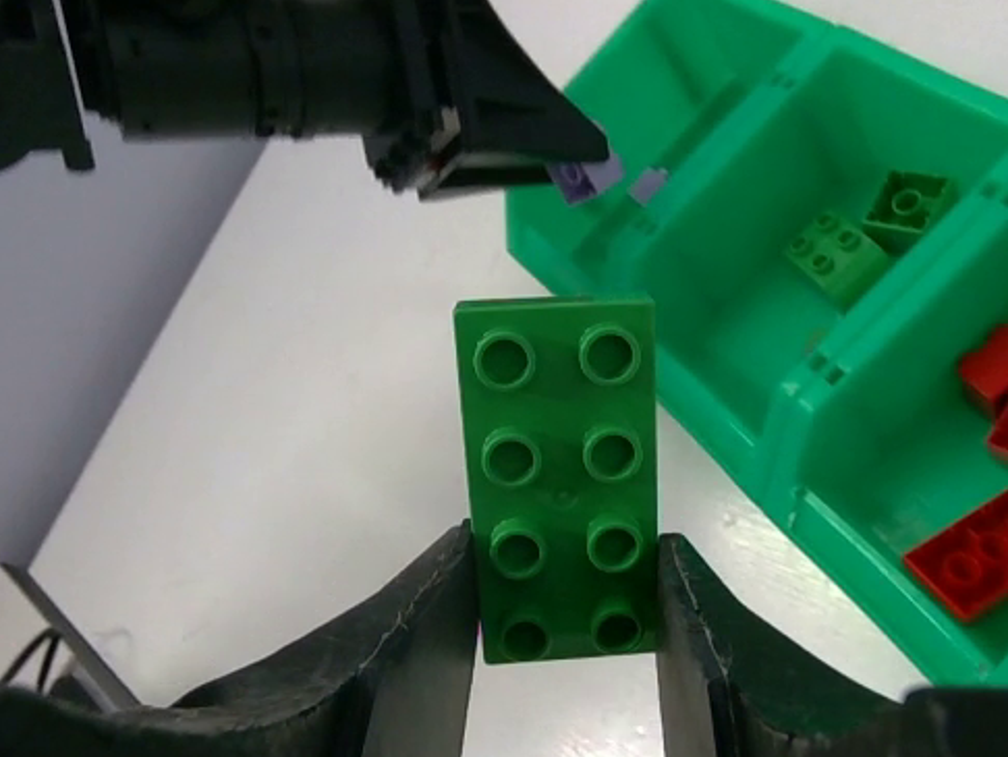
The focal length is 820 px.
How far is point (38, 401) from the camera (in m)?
0.73
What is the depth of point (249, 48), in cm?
29.2
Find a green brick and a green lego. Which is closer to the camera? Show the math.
Green brick: at (915, 202), depth ≈ 37.3 cm
Green lego: at (554, 370), depth ≈ 12.8 cm
Compare the depths: 12.8 < 37.3
Answer: green lego
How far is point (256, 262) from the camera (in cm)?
70.1
